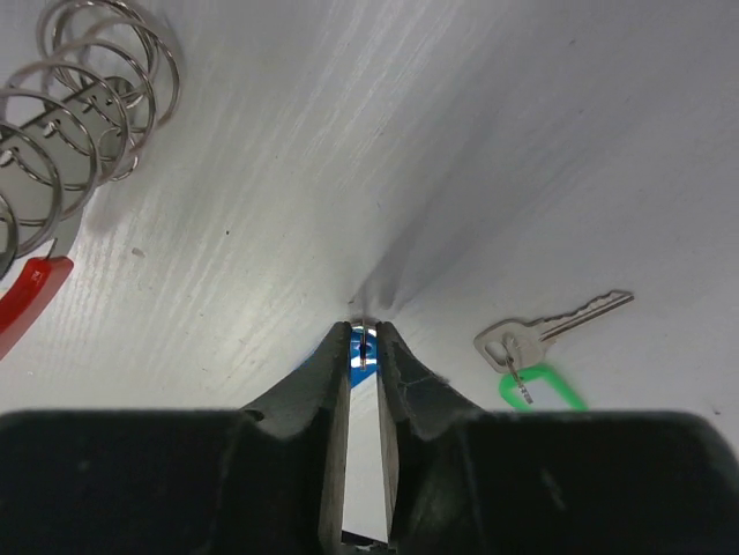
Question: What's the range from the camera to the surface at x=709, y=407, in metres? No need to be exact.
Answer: 0.18 metres.

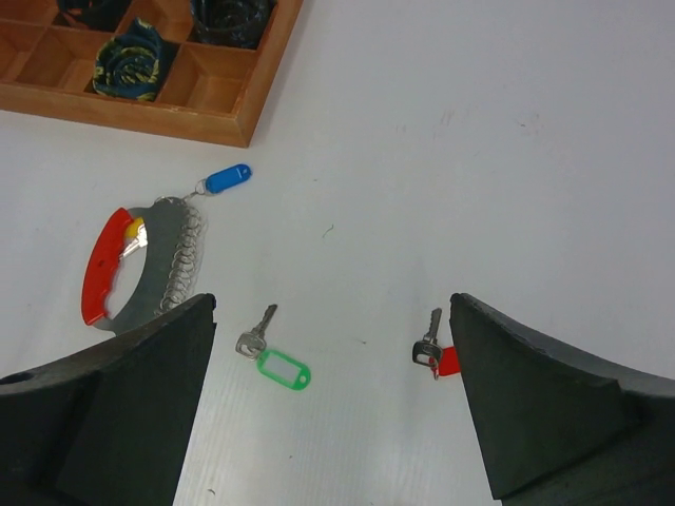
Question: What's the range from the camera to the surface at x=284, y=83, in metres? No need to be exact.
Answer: 0.47 metres.

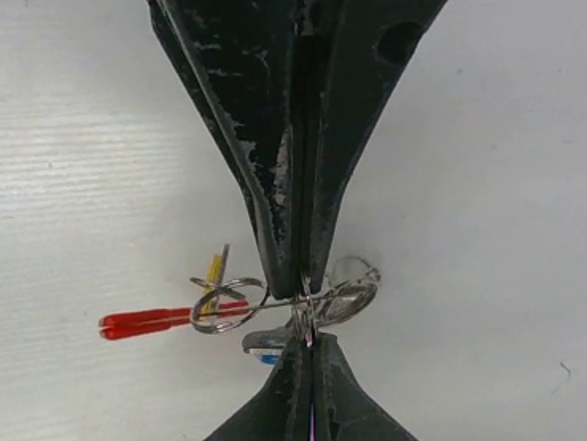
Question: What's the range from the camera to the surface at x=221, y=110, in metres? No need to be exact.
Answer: 0.11 metres.

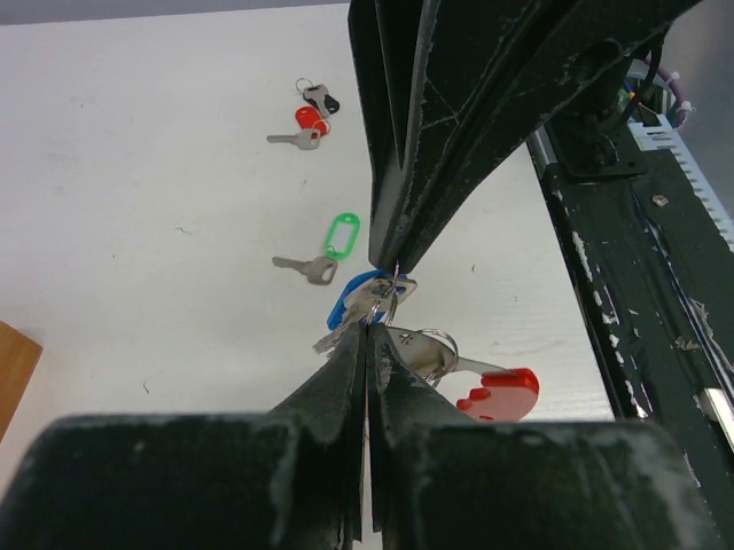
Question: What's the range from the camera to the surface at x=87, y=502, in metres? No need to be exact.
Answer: 0.03 metres.

